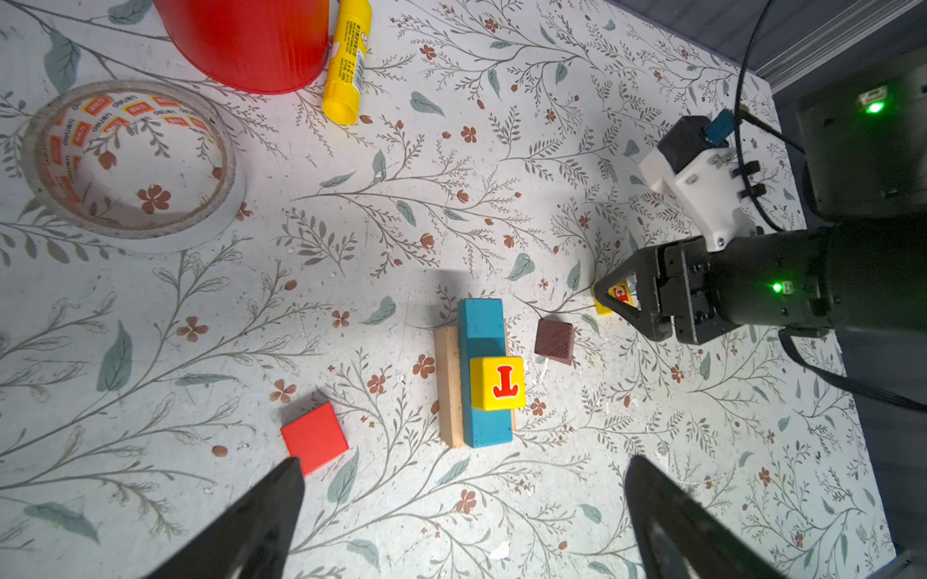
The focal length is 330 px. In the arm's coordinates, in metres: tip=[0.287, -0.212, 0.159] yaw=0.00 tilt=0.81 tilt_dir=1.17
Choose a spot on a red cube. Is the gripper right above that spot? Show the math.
Red cube: pixel (315, 437)
Spot straight below the gripper: (379, 424)
Gap right in the picture: about -0.040 m
Gap up in the picture: about -0.004 m
Picture right, in the arm's axes = (cos(yaw), sin(yaw)) = (cos(0.00), sin(0.00)) = (1.000, 0.000)
Picture up, in the arm's axes = (-sin(yaw), cos(yaw)) = (0.000, 1.000)
Move = gap right * picture right + gap up * picture up = -0.040 * (1.000, 0.000) + (-0.004) * (0.000, 1.000) = (-0.040, -0.004) m
New position = tip + move = (0.287, -0.212) + (-0.040, -0.004) = (0.247, -0.216) m
Distance to move = sqrt((-0.040)^2 + (-0.004)^2) = 0.040 m
Lined up (within 0.02 m)? 0.040 >= 0.02, so no
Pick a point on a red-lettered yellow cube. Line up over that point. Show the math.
Red-lettered yellow cube: pixel (497, 384)
Spot straight below the gripper: (379, 424)
Gap right in the picture: about 0.058 m
Gap up in the picture: about 0.025 m
Picture right, in the arm's axes = (cos(yaw), sin(yaw)) = (cos(0.00), sin(0.00)) = (1.000, 0.000)
Picture up, in the arm's axes = (-sin(yaw), cos(yaw)) = (0.000, 1.000)
Move = gap right * picture right + gap up * picture up = 0.058 * (1.000, 0.000) + 0.025 * (0.000, 1.000) = (0.058, 0.025) m
New position = tip + move = (0.287, -0.212) + (0.058, 0.025) = (0.345, -0.187) m
Distance to move = sqrt(0.058^2 + 0.025^2) = 0.063 m
Already lined up (within 0.02 m)? 0.063 >= 0.02, so no
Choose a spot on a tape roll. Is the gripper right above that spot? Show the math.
Tape roll: pixel (131, 160)
Spot straight below the gripper: (379, 424)
Gap right in the picture: about -0.160 m
Gap up in the picture: about 0.150 m
Picture right, in the arm's axes = (cos(yaw), sin(yaw)) = (cos(0.00), sin(0.00)) = (1.000, 0.000)
Picture up, in the arm's axes = (-sin(yaw), cos(yaw)) = (0.000, 1.000)
Move = gap right * picture right + gap up * picture up = -0.160 * (1.000, 0.000) + 0.150 * (0.000, 1.000) = (-0.160, 0.150) m
New position = tip + move = (0.287, -0.212) + (-0.160, 0.150) = (0.127, -0.062) m
Distance to move = sqrt((-0.160)^2 + 0.150^2) = 0.219 m
Lined up (within 0.02 m)? 0.219 >= 0.02, so no
